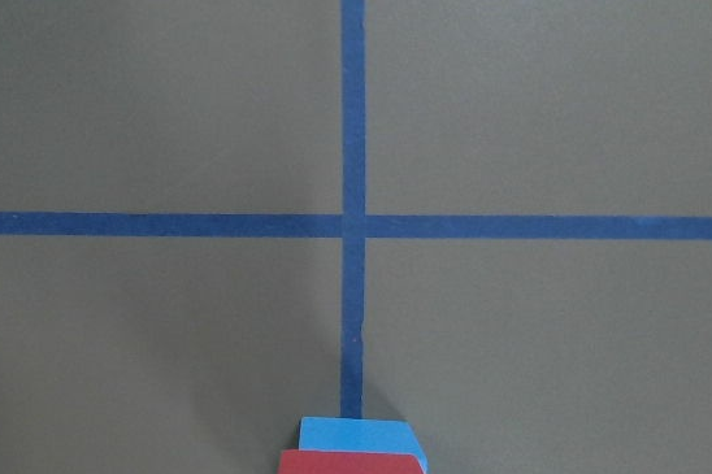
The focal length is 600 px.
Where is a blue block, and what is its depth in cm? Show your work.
Pixel: (321, 434)
Edge pixels: (302, 426), (421, 448)
Size in pixels = sqrt((421 - 302)**2 + (448 - 426)**2) = 121 px
Real size ~ 5.2 cm
Distance from the camera = focal length * real size / size in pixels = 600 * 5.2 / 121 = 25.8 cm
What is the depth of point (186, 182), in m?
0.259
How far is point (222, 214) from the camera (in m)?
0.261
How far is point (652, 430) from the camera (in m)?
0.269
